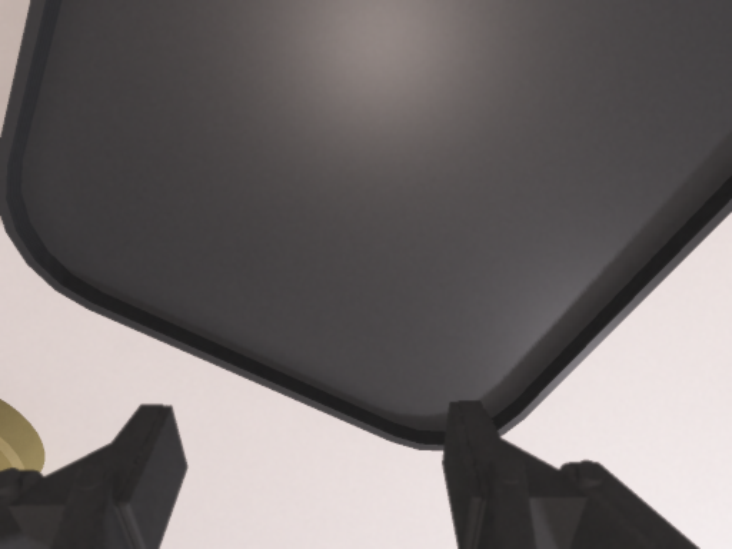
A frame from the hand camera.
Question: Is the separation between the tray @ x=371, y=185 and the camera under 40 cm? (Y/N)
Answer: Y

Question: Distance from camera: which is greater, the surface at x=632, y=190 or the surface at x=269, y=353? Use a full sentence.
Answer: Measured from the camera, the farther of the surface at x=632, y=190 and the surface at x=269, y=353 is the surface at x=269, y=353.

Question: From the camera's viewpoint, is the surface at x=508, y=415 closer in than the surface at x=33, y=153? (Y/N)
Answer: N

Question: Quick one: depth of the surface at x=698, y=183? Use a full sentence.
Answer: The estimated depth of the surface at x=698, y=183 from the camera is 20.2 cm.

